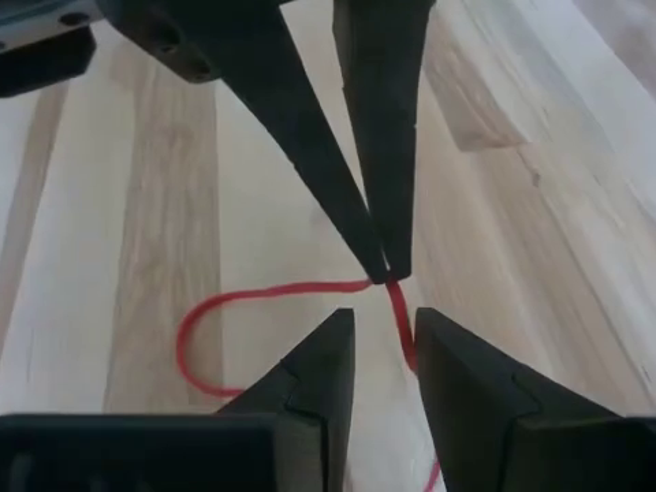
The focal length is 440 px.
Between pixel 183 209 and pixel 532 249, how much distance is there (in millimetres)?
170

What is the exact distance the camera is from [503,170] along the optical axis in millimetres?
235

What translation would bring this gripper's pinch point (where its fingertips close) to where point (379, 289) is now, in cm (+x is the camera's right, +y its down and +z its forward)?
(0.9, 0.0, 8.9)

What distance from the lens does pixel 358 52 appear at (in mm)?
89

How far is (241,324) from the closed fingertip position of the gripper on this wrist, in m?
0.10

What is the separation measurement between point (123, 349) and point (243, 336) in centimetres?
4.9

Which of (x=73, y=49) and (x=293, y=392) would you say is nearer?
(x=293, y=392)

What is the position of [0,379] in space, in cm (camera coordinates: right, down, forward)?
(-13.0, 5.3, 18.0)

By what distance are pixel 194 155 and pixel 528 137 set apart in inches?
7.31

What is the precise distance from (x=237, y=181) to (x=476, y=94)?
0.15 meters

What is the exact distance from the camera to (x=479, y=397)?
0.07 m

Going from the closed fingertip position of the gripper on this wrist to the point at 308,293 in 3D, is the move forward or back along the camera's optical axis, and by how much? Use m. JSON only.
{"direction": "forward", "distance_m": 0.089}

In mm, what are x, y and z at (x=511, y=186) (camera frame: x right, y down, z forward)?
(96, -31, 228)

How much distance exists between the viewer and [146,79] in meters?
0.28

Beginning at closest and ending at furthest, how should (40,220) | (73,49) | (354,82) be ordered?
1. (354,82)
2. (73,49)
3. (40,220)

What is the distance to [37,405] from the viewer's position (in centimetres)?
17.4

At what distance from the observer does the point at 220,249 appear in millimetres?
211

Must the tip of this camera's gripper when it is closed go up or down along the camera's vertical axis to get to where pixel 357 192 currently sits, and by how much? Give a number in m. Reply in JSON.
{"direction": "up", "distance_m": 0.031}

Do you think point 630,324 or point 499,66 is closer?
point 630,324

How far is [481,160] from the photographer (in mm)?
239

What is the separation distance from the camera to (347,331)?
9.1 centimetres

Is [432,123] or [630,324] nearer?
[630,324]

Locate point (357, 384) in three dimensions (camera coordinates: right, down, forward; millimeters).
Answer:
(12, 54, 175)

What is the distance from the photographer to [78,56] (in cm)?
12.7

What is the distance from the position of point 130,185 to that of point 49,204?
0.131 ft

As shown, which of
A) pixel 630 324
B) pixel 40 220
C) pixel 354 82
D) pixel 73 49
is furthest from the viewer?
pixel 40 220

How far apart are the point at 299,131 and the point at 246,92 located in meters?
0.01
